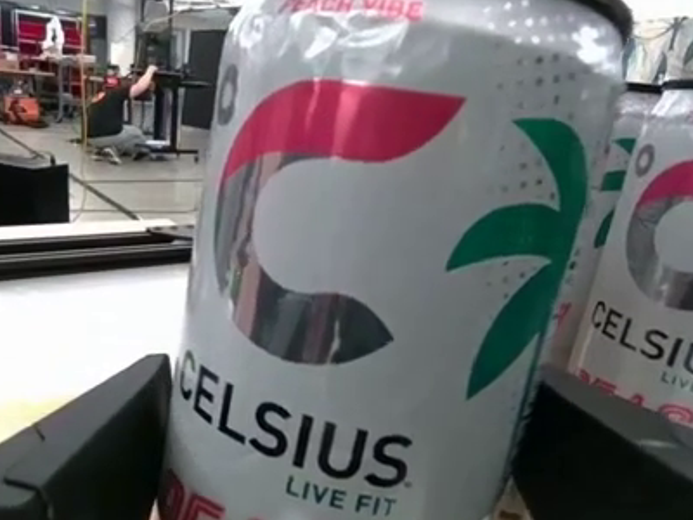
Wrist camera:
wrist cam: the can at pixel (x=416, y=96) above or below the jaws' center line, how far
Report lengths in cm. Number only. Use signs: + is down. -5.4
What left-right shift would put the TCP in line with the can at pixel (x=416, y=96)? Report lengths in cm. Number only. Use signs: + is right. 0.6
